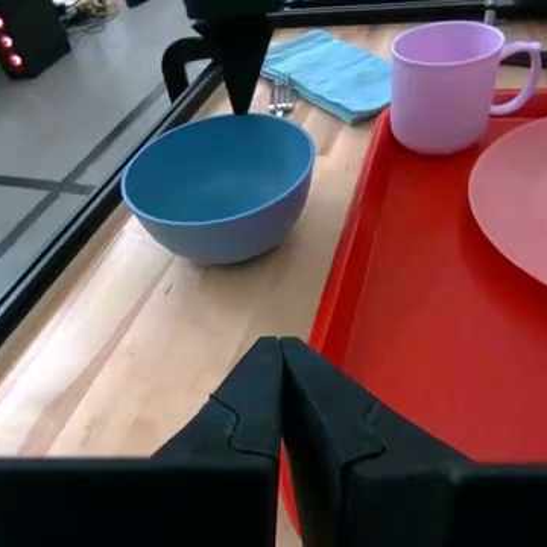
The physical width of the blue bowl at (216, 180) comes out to 14.4 cm.
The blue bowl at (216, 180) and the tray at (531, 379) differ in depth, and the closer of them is the tray.
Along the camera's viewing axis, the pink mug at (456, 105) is 40.7 cm out.
